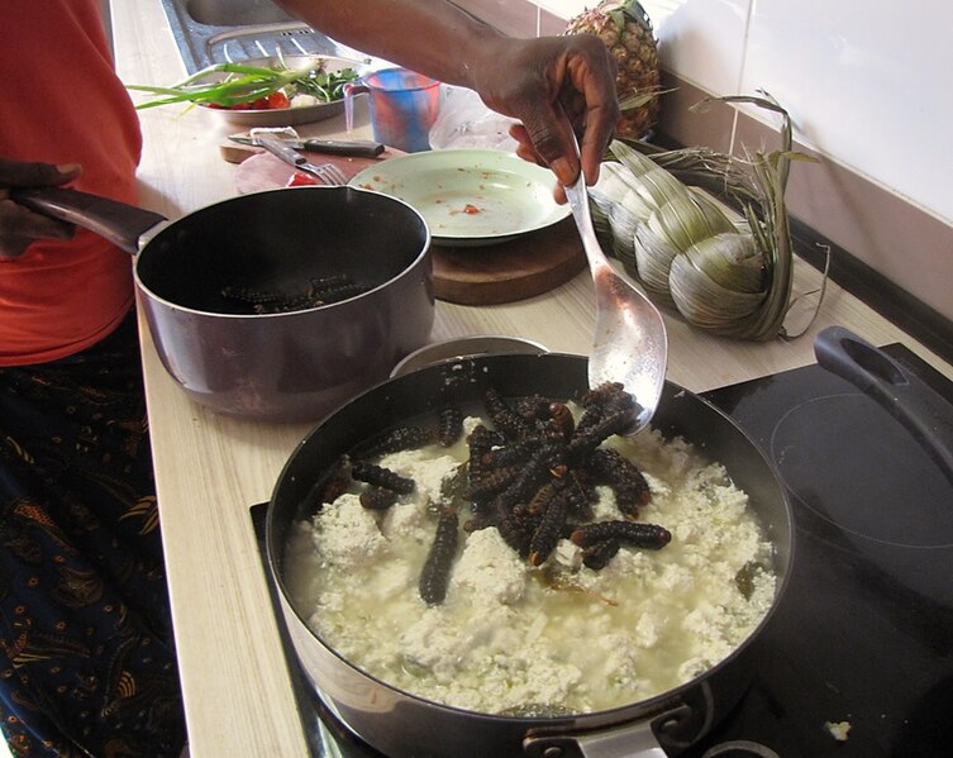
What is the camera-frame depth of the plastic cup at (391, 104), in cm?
135.2
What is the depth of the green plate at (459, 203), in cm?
113.7
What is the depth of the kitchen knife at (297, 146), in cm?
126.7
